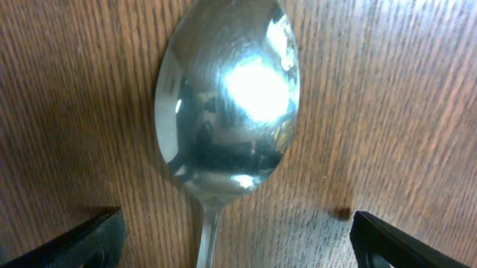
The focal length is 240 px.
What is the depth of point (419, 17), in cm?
7.4
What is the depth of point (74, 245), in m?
0.07
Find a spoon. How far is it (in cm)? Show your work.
Pixel: (227, 89)
Edge pixels: (156, 133), (291, 133)
Size in pixels = 291 - 156 = 135 px
Actual size ≈ 4.5 cm
Distance from the camera = focal length * actual size / size in pixels = 240 * 4.5 / 135 = 8.0 cm
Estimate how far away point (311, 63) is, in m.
0.08
